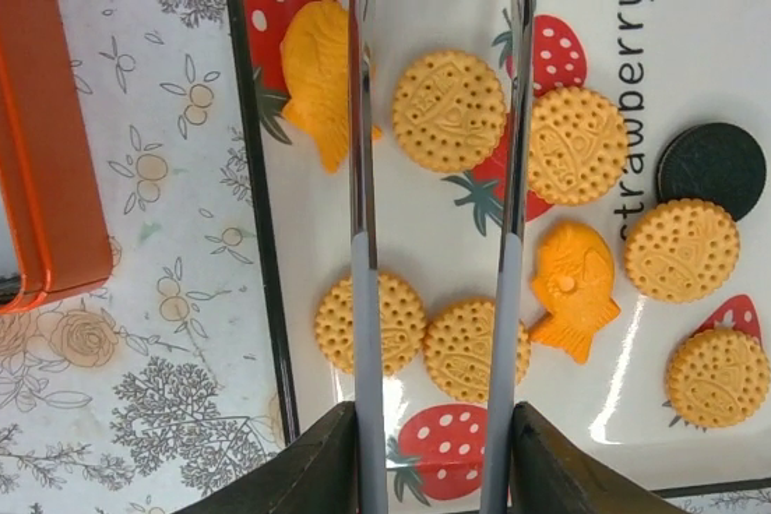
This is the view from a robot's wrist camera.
Would the NumPy slice img[:, img.shape[1] // 2:] include the round biscuit at x=717, y=370? -> Yes
If the round biscuit at x=717, y=370 were nudged slightly to the right from the camera's view, would the round biscuit at x=717, y=370 and the round golden cookie at x=450, y=98 end up closer together or further apart? -> Further apart
Scanning the photo from top to bottom, do you reach the round golden cookie at x=450, y=98 before the round biscuit at x=717, y=370? -> Yes
Would tapping the orange box at x=10, y=35 from the right move it closer to the middle of the image? -> No
